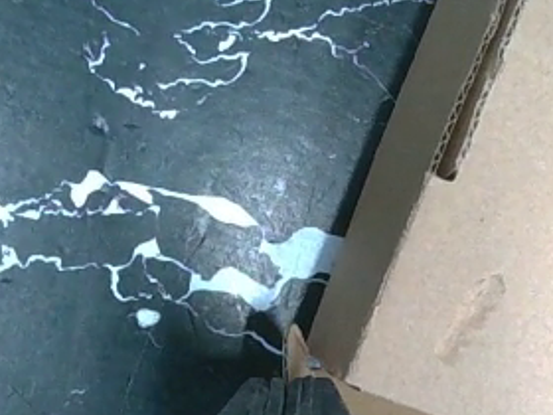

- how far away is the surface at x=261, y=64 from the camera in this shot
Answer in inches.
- 6.4 inches
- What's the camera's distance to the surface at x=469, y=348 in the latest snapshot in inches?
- 5.5 inches
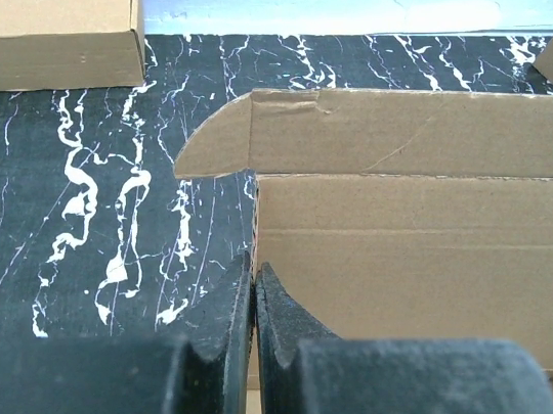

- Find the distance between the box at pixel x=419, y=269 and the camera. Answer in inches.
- 6.7 inches
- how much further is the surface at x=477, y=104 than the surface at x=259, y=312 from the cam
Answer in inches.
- 1.2 inches
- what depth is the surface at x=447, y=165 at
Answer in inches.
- 5.5 inches
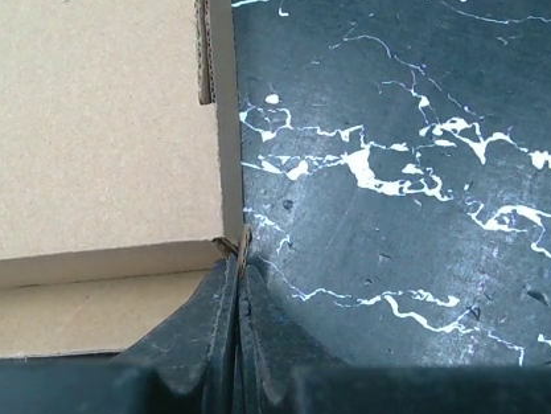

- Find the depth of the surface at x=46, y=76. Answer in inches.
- 6.2 inches
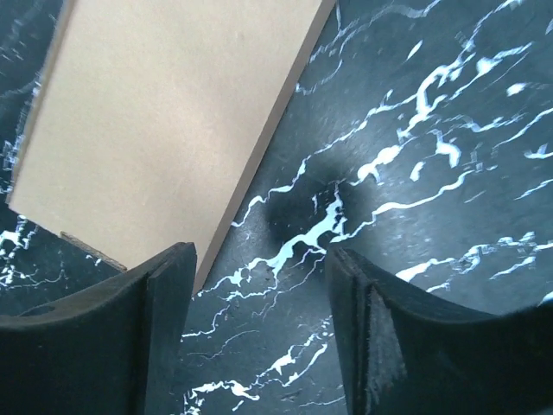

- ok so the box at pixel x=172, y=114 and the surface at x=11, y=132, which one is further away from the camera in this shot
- the surface at x=11, y=132
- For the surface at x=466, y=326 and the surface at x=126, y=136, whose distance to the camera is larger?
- the surface at x=126, y=136
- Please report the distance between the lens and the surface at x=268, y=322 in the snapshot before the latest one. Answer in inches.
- 3.9 inches
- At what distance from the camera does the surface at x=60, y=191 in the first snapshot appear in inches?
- 6.2 inches
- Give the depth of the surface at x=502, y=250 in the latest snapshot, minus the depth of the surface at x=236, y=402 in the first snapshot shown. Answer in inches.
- 2.9 inches
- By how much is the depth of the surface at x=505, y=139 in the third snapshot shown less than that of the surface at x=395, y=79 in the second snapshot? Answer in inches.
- 9.3 inches
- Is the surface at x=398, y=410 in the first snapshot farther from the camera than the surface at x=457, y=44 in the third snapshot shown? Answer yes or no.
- no
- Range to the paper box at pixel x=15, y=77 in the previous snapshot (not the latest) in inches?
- 6.3 inches
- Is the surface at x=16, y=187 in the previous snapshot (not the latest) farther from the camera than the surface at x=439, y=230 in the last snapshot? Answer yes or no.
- no
